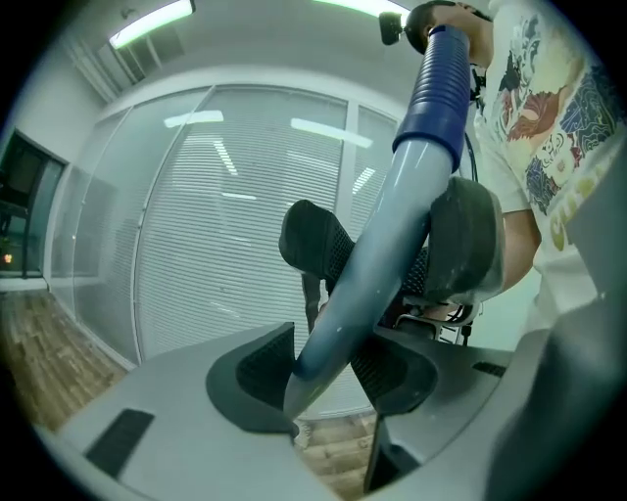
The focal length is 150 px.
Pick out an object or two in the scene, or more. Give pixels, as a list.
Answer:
- handle (392, 235)

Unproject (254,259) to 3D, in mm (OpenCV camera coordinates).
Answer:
(-319, 58, 719)

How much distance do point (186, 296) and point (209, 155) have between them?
852 mm

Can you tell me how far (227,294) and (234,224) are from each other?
0.366m

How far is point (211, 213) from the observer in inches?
27.61

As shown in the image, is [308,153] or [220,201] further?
[308,153]

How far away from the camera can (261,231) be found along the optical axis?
2.427 feet

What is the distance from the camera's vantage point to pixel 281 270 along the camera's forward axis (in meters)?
0.740

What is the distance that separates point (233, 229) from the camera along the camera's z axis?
2.352ft

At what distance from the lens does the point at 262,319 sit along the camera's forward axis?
0.696m

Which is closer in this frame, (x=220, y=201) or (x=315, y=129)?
(x=220, y=201)

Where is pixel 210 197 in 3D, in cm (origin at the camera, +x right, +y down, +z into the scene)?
(-60.2, -29.1, 70.5)

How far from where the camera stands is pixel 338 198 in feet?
2.707

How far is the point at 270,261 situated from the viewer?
734 mm

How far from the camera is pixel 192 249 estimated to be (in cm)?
66.6

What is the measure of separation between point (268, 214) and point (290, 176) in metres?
0.259

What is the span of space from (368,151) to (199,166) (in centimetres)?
112.7
